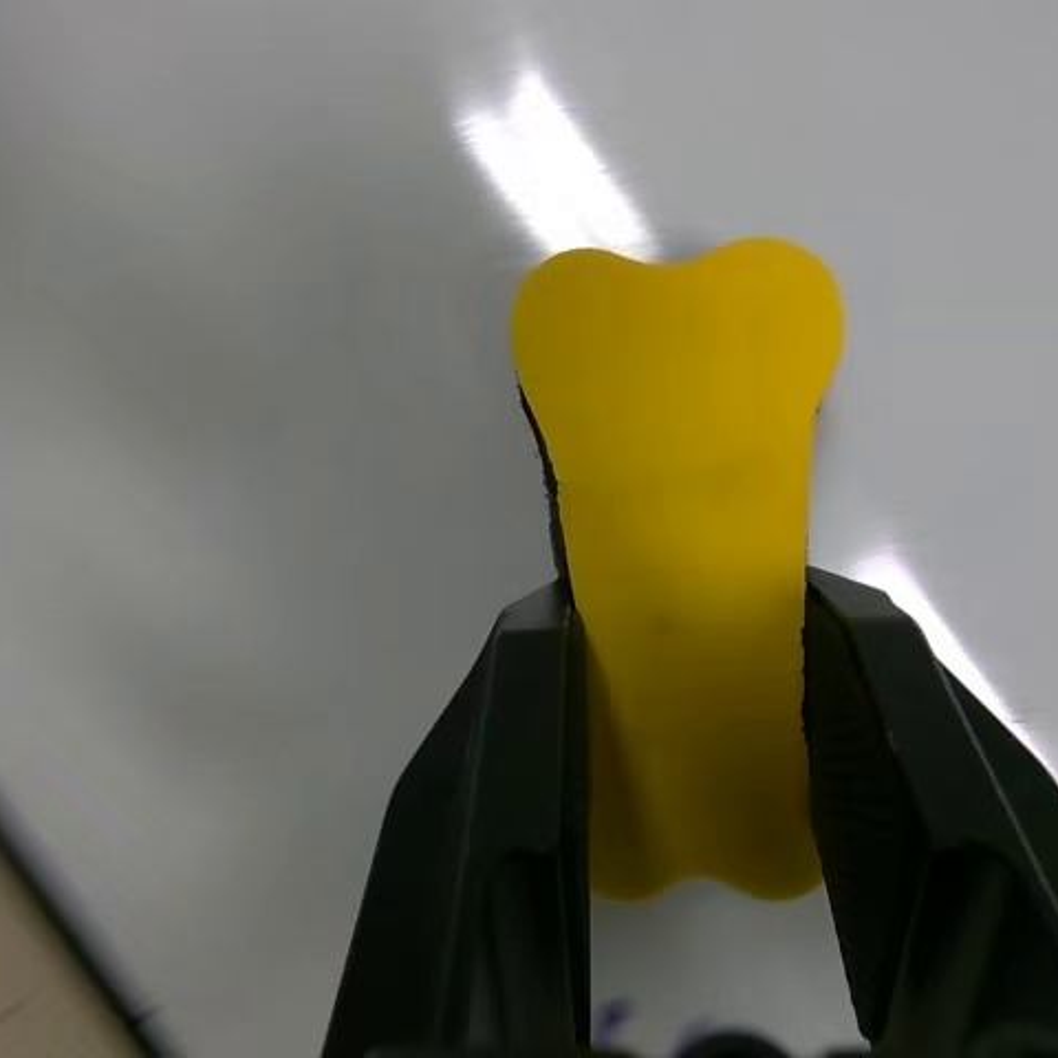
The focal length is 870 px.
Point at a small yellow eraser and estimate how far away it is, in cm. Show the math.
Pixel: (677, 380)
Edge pixels: (678, 263), (678, 880)
Size in pixels = 880 - 263 = 617 px
Actual size ~ 6.3 cm
Depth = focal length * actual size / size in pixels = 870 * 6.3 / 617 = 8.9 cm
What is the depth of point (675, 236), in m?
0.105
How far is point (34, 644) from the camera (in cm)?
11.1
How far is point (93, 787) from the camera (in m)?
0.111
